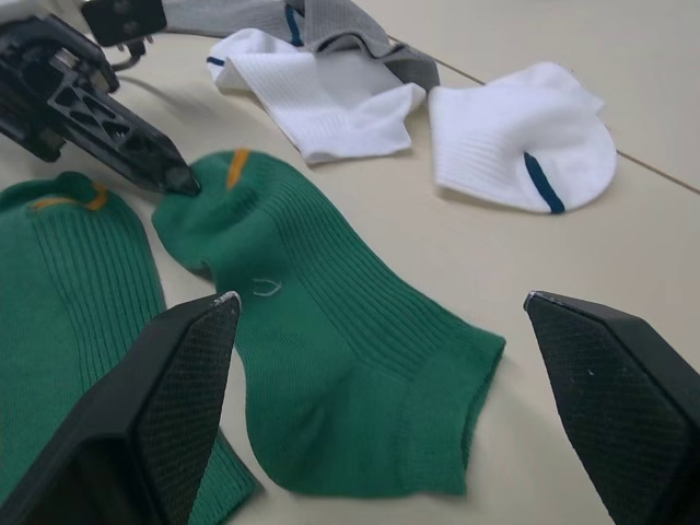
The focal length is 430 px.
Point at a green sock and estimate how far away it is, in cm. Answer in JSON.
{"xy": [368, 380], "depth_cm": 16.3}
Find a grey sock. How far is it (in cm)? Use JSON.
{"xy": [346, 33], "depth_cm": 25.6}
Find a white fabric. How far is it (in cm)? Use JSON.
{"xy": [339, 104], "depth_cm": 27.5}
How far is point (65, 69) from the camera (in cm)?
19.8
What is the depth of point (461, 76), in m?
0.313
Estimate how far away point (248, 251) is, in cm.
19.2
